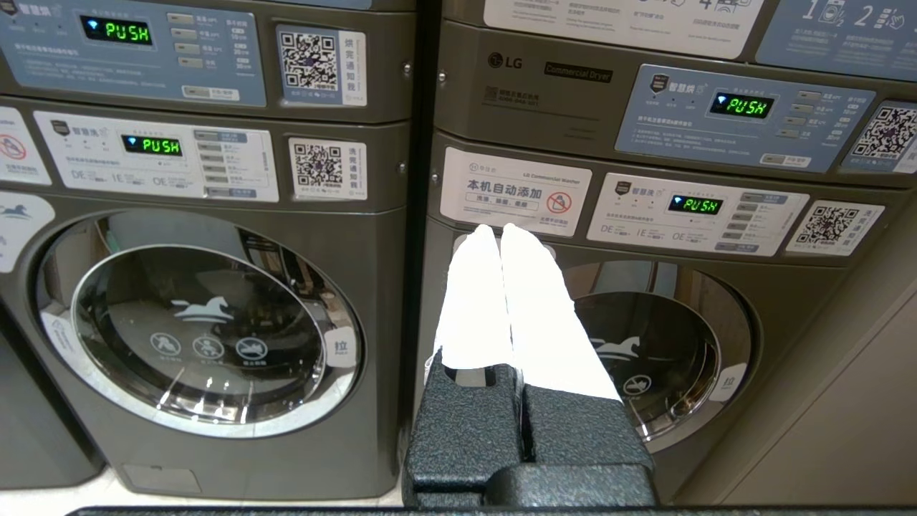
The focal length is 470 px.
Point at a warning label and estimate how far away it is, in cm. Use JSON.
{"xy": [501, 190], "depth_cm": 62.9}
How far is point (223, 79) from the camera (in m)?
0.545
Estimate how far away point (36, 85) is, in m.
0.544
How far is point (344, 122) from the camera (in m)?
0.591
